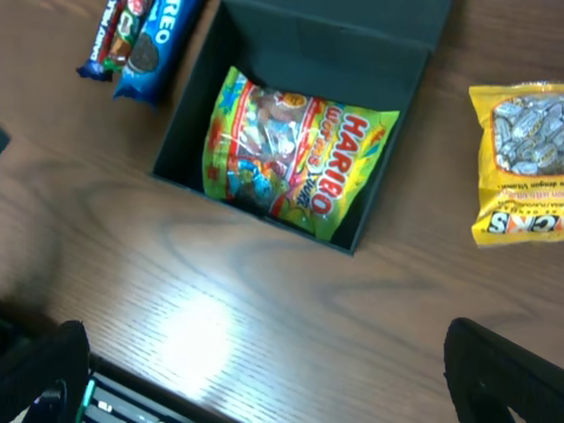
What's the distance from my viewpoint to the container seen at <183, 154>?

Depth: 15.0 in.

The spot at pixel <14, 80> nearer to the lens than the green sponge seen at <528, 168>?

I can't find the green sponge in this picture.

